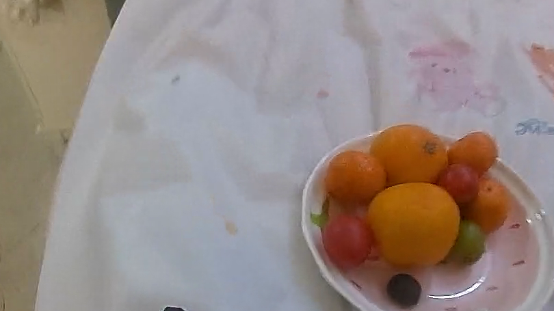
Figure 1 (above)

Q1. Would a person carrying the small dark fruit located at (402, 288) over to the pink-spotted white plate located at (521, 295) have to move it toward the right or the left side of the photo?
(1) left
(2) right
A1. (2) right

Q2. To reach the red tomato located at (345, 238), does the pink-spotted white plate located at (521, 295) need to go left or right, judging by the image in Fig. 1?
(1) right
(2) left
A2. (2) left

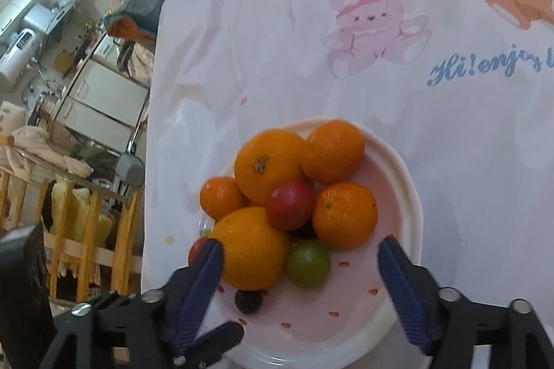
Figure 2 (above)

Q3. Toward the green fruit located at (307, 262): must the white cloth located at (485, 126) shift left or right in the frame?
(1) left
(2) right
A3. (1) left

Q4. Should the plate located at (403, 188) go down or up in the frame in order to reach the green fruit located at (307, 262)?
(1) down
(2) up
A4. (1) down

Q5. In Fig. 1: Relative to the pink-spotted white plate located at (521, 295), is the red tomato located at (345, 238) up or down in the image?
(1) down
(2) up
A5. (2) up

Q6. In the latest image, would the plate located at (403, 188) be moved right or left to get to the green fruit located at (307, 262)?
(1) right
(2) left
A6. (2) left

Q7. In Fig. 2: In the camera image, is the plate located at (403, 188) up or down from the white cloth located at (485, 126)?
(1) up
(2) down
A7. (2) down

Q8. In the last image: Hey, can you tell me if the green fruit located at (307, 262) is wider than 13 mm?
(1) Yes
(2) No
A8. (1) Yes

